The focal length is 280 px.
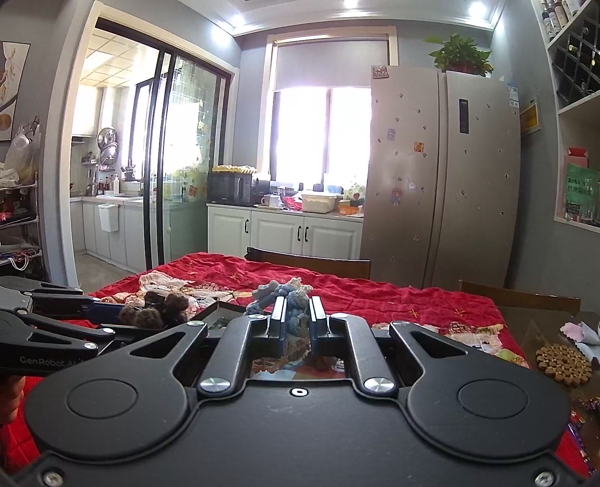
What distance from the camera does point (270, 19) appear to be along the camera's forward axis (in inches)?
82.49

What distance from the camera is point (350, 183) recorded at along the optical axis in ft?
7.41

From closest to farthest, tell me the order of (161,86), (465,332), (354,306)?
(465,332) → (354,306) → (161,86)

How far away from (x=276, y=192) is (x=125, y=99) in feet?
10.00

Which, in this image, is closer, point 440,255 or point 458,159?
point 458,159

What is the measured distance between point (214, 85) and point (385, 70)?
175.7 centimetres

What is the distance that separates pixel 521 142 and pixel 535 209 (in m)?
0.44

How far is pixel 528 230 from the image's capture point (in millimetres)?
1152

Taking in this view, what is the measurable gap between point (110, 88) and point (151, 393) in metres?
4.64

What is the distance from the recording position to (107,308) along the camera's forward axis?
0.18m

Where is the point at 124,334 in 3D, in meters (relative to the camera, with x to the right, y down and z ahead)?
(-0.116, 0.066, 0.152)

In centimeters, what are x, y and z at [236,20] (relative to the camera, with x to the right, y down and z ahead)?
(-61.1, -211.5, 208.3)

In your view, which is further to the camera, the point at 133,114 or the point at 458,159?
the point at 133,114

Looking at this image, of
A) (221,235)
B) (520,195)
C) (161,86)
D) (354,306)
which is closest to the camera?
(354,306)

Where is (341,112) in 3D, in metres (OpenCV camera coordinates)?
(0.377, -1.084, 2.273)

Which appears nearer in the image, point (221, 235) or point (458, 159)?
point (458, 159)

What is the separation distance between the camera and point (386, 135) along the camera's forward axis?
142.0cm

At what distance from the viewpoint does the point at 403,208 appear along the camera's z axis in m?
1.46

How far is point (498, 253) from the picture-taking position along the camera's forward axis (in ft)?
4.22

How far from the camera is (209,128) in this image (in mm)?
2435

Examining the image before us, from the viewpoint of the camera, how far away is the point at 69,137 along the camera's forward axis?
1.09m

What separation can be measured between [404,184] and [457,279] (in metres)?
0.62

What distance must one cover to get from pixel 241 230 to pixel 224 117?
3.838ft
